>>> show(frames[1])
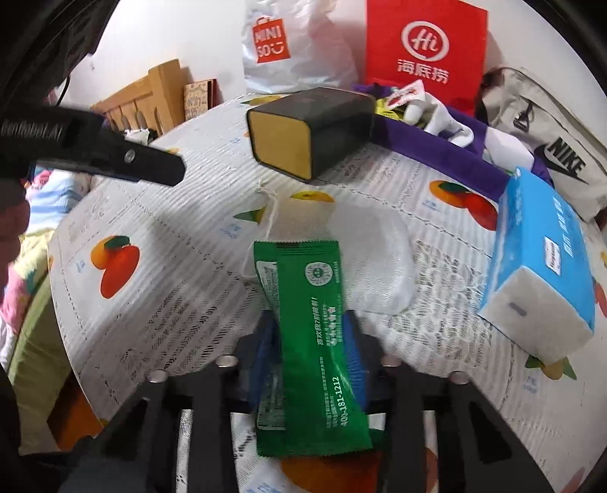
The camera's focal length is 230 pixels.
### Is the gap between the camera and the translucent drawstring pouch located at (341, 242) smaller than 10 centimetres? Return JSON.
{"answer": false}

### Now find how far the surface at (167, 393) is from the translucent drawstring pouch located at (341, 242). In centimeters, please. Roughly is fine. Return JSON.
{"answer_cm": 14}

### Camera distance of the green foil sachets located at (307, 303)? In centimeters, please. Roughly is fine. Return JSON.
{"answer_cm": 13}

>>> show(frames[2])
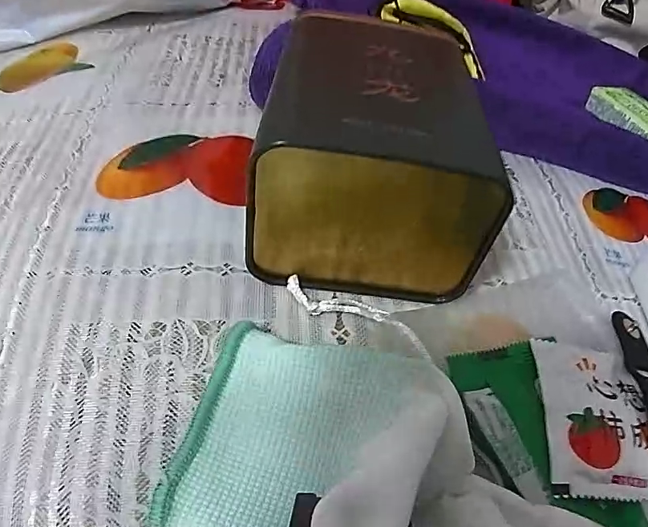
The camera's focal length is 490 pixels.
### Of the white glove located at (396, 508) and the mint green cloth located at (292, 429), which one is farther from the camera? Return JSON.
{"answer": "mint green cloth"}

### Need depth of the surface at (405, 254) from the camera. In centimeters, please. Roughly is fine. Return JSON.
{"answer_cm": 17}

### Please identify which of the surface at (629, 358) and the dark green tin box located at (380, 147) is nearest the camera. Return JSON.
{"answer": "dark green tin box located at (380, 147)"}

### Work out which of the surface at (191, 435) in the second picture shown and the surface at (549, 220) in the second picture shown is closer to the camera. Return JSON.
{"answer": "surface at (191, 435) in the second picture shown"}

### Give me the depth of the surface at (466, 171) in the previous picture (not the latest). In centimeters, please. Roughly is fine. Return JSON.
{"answer_cm": 20}

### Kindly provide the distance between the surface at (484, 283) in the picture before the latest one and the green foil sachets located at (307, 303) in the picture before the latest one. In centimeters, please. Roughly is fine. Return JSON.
{"answer_cm": 13}

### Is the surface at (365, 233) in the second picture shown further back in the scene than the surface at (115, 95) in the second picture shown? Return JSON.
{"answer": false}

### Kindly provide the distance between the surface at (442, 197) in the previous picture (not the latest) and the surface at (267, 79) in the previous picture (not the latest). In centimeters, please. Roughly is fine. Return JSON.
{"answer_cm": 43}

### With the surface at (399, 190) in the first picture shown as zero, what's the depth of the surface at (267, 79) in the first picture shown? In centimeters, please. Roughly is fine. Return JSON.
{"answer_cm": 18}

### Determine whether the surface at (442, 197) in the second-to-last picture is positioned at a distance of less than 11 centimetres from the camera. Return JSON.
{"answer": false}

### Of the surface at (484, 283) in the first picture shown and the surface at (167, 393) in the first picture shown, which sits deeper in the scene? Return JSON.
{"answer": "surface at (484, 283) in the first picture shown"}

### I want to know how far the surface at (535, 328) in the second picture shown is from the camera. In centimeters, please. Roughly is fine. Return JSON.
{"answer_cm": 18}

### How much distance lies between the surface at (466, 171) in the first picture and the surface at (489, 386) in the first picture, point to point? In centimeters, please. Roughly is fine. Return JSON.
{"answer_cm": 21}

